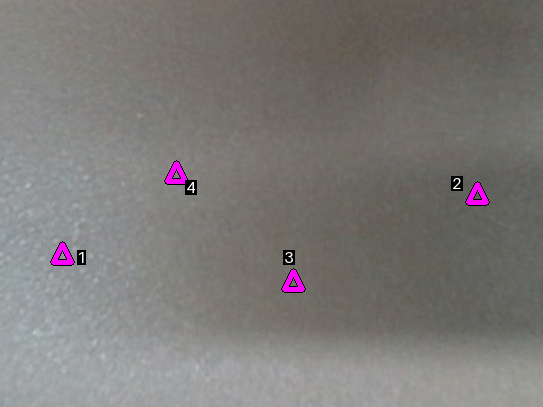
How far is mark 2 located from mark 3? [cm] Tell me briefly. The distance is about 3.6 centimetres.
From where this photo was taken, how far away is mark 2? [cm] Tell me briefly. I'd estimate 14.3 centimetres.
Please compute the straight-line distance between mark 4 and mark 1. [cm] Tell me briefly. My estimate is 2.4 centimetres.
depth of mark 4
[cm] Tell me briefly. The depth is 14.2 centimetres.
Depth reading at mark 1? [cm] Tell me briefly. The camera is 14.1 centimetres from mark 1.
